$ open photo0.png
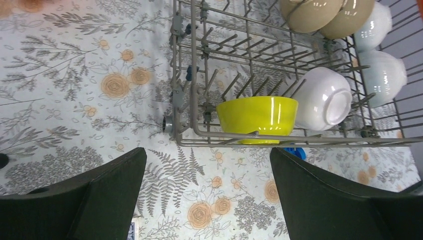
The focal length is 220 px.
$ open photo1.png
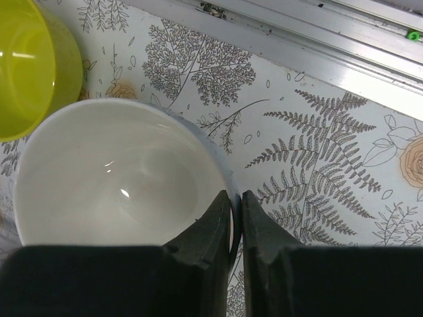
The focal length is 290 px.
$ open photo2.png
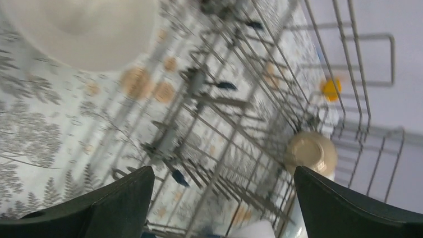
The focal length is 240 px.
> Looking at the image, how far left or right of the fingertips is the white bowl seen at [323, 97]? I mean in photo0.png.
In the left-right direction, the white bowl seen at [323, 97] is displaced from the claw by 171 millimeters right.
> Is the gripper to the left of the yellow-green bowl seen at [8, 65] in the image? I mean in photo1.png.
No
